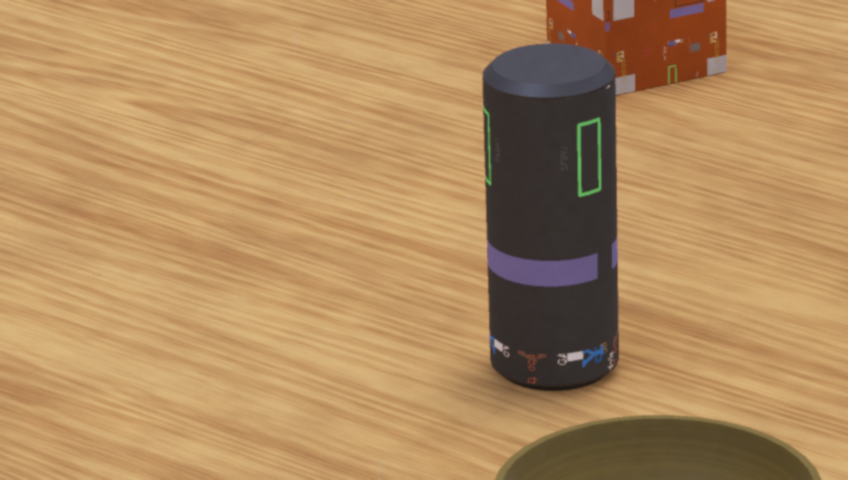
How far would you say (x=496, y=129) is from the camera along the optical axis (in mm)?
1448

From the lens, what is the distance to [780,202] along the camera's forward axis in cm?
165.6

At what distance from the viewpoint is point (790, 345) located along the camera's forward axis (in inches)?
59.80

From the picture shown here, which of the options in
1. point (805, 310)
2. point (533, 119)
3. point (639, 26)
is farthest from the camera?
point (639, 26)

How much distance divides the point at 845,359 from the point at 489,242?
15.7 centimetres

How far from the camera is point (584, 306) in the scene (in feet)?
4.823

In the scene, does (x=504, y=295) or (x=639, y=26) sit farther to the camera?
(x=639, y=26)

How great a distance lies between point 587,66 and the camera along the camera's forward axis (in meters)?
1.449

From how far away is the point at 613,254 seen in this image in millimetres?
1475

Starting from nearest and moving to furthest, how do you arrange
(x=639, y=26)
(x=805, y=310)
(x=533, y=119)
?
(x=533, y=119)
(x=805, y=310)
(x=639, y=26)

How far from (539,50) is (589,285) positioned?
3.79 inches

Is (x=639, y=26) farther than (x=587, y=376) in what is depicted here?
Yes

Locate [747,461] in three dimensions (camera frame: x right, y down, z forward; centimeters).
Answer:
(12.1, 8.3, 136.3)

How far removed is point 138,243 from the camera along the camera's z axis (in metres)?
1.637

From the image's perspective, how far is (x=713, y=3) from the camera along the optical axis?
1786 millimetres

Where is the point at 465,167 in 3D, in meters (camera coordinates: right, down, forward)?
(0.019, -0.034, 1.705)

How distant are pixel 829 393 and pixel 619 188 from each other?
0.753 feet

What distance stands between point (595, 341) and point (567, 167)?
0.261ft

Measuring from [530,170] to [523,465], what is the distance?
0.145m

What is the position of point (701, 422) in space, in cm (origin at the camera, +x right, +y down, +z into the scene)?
(10.4, 6.8, 137.1)

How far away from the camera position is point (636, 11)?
1768 millimetres

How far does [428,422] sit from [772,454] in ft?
0.553

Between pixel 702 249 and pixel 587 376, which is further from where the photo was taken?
pixel 702 249
